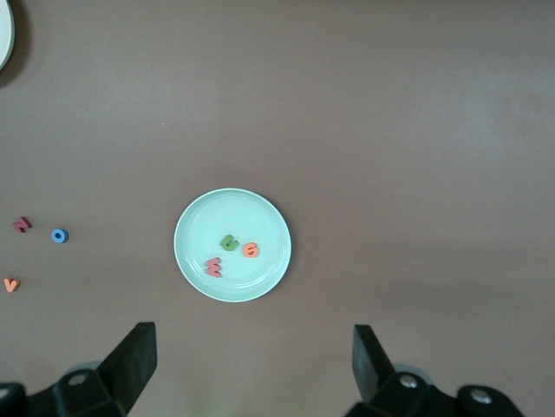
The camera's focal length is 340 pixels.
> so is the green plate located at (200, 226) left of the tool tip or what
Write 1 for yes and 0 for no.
1
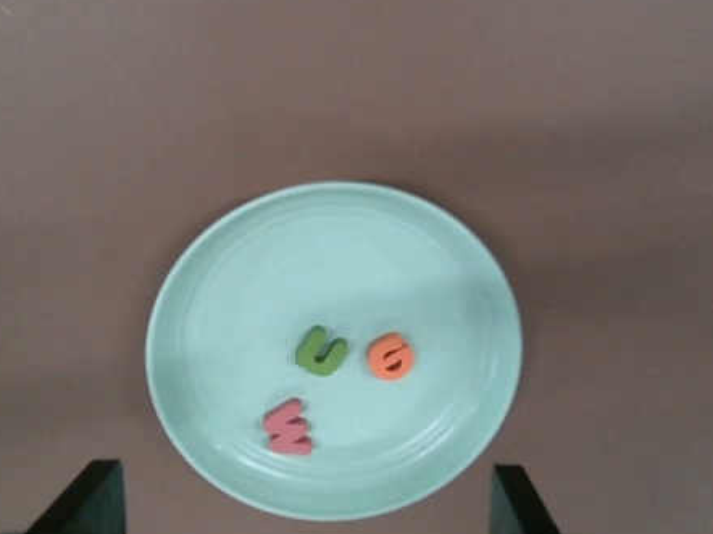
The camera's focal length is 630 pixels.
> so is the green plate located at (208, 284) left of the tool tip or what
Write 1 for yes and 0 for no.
1
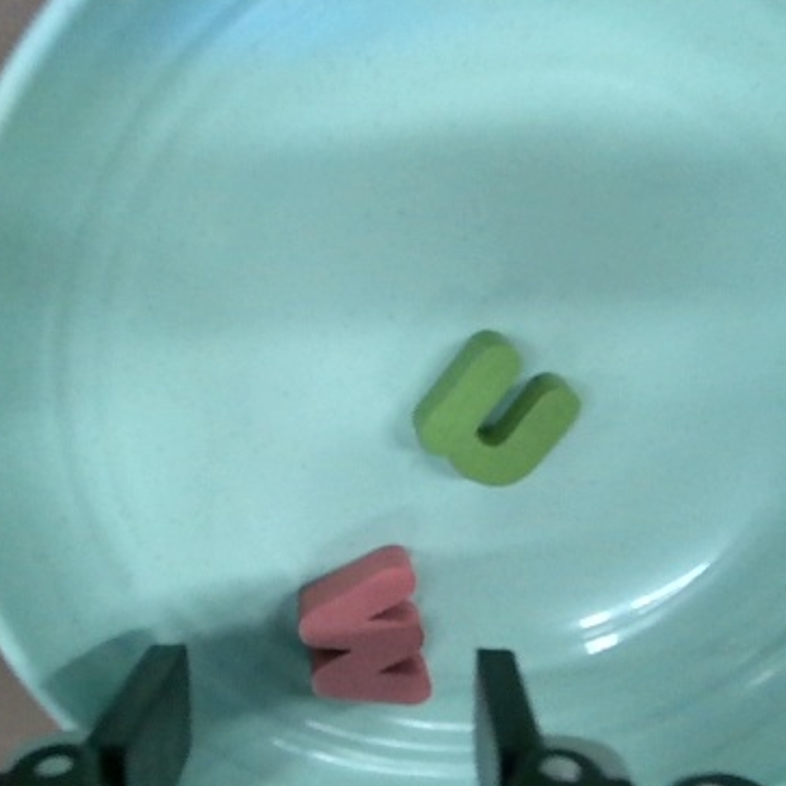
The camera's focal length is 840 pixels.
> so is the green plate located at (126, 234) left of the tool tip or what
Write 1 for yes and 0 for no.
1
